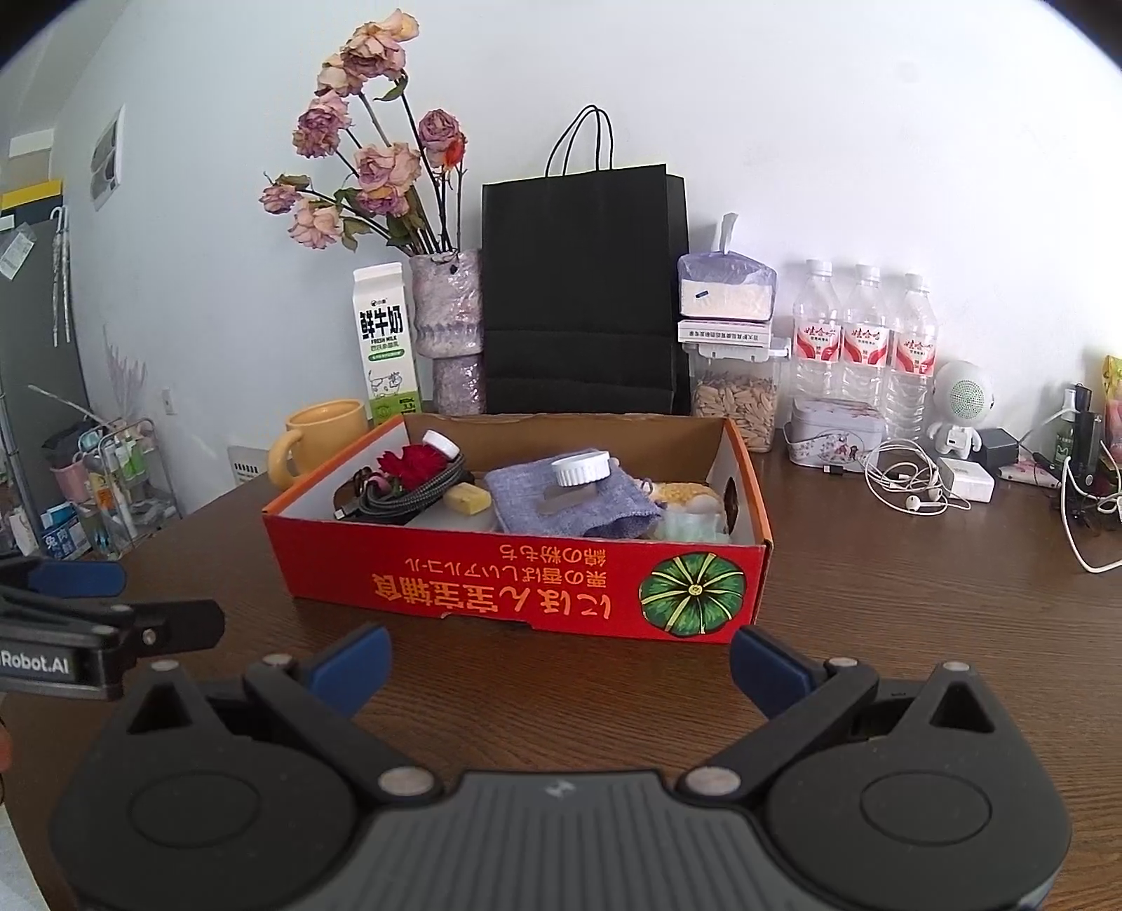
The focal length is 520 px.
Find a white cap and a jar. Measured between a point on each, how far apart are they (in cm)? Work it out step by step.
White cap: pixel (578, 469), depth ≈ 35.3 cm
Jar: pixel (734, 380), depth ≈ 54.9 cm
Gap in the image plane ≈ 21.5 cm
Depth gap = 54.9 − 35.3 = 19.6 cm
Distance = √(gap in the image plane² + depth gap²) = √(21.5² + 19.6²) = 29.1 cm
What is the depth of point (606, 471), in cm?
36.1
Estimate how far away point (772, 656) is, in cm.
10.7
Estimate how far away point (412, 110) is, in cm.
64.8
